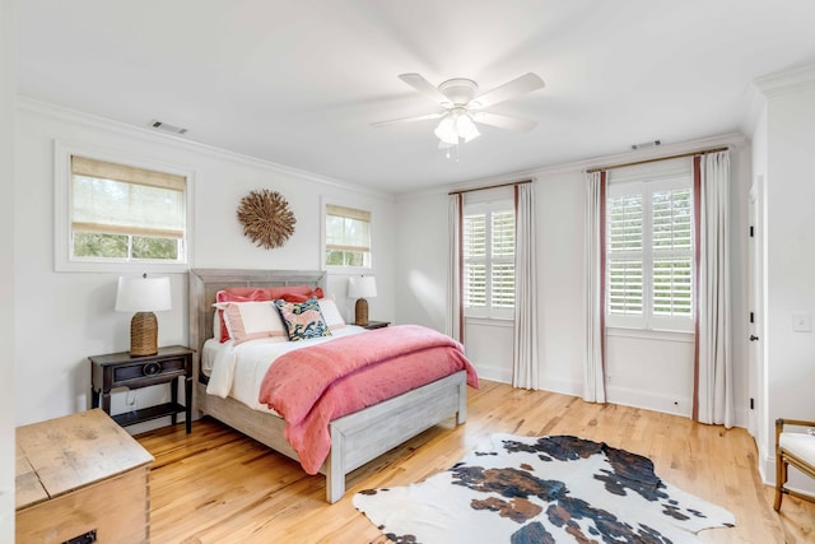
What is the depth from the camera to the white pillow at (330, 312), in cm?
414.1
